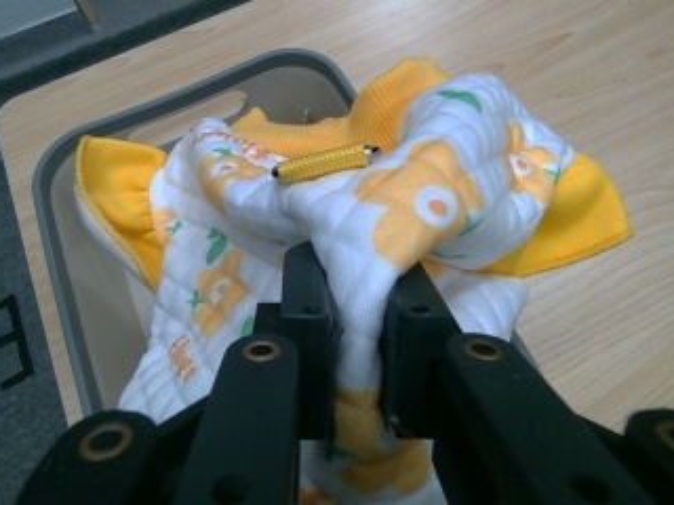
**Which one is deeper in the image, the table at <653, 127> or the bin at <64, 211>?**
the table

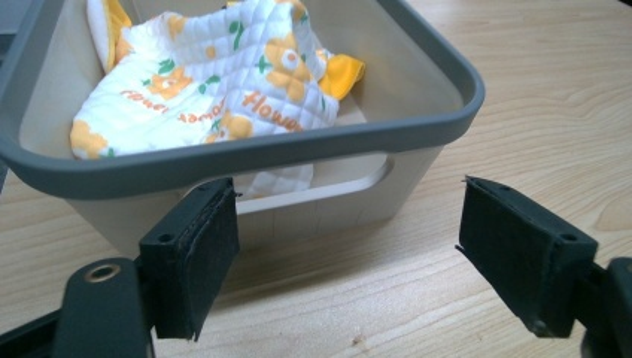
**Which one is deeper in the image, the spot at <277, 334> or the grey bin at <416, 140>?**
the spot at <277, 334>

